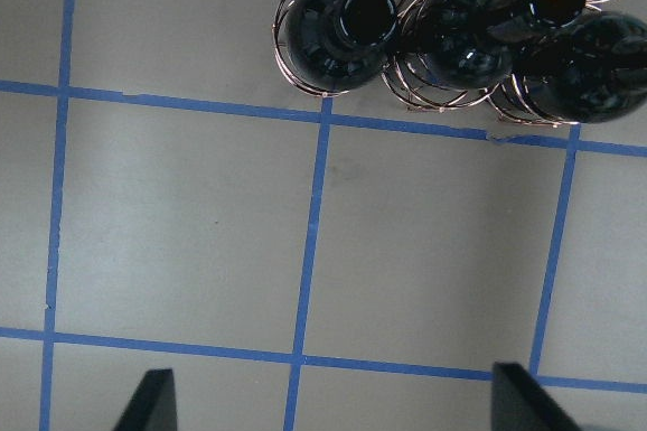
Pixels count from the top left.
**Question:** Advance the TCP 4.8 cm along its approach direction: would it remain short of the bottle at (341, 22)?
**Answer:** Yes.

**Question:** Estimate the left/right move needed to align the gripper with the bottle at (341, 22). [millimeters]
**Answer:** Estimate: 10 mm to the right.

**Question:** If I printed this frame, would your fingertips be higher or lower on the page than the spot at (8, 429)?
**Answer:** In the frame, the fingertips appear higher than the spot at (8, 429).

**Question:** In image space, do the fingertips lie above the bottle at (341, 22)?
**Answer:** No.

